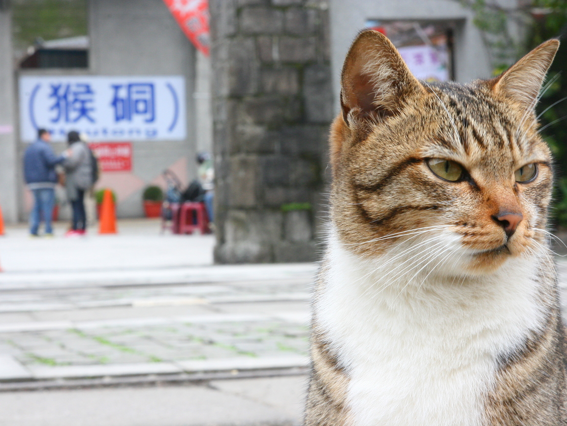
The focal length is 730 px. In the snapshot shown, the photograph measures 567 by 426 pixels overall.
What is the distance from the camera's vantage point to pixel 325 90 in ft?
32.7

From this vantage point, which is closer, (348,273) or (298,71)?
(348,273)

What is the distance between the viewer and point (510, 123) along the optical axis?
2294 millimetres

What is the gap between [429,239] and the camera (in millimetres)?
2099

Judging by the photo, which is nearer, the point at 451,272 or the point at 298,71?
the point at 451,272

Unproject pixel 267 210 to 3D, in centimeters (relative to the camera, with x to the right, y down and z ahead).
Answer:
(-22, -4, 990)

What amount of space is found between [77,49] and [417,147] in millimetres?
21807

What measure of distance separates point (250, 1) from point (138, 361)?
643 centimetres

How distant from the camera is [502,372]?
2065 mm

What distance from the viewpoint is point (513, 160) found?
2191 mm

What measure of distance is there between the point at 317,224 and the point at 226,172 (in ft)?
4.64

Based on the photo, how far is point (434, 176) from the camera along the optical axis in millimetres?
2160

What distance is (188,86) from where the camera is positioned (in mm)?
22922

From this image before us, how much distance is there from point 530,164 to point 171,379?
8.21ft

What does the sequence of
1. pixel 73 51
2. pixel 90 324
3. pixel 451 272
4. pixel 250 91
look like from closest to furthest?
pixel 451 272 < pixel 90 324 < pixel 250 91 < pixel 73 51

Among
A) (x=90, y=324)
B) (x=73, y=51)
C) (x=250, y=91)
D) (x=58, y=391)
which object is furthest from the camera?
(x=73, y=51)

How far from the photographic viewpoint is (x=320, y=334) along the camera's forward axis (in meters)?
2.39

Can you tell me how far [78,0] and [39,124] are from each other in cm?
394

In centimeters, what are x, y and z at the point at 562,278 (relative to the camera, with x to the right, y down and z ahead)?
(282, 66, 736)

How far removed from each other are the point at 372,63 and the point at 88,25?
21.5 metres

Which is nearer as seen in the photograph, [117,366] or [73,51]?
[117,366]

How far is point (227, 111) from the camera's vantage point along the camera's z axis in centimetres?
979

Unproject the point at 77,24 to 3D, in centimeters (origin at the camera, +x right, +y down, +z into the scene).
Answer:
(-622, -566, 2219)
